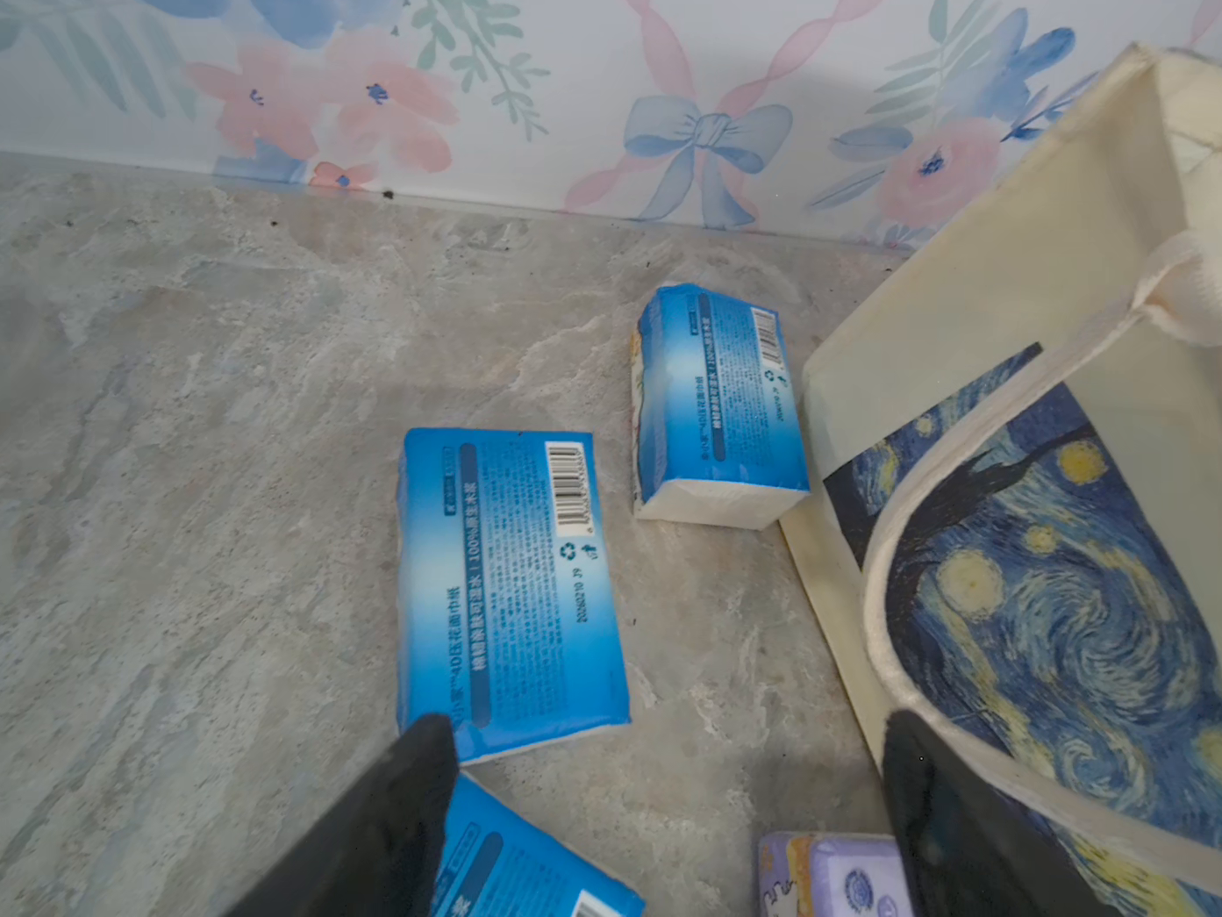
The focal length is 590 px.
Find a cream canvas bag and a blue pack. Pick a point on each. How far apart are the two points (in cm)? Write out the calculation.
Cream canvas bag: at (1184, 684), depth ≈ 22.9 cm
Blue pack: at (511, 659), depth ≈ 23.7 cm
Offset in the image plane ≈ 26.4 cm
Depth offset = 23.7 − 22.9 = 0.8 cm
Straight-line distance = √(offset in the image plane² + depth offset²) = √(26.4² + 0.8²) = 26.4 cm
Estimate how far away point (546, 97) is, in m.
0.405
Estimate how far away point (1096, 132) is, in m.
0.218
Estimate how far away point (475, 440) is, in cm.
27.4
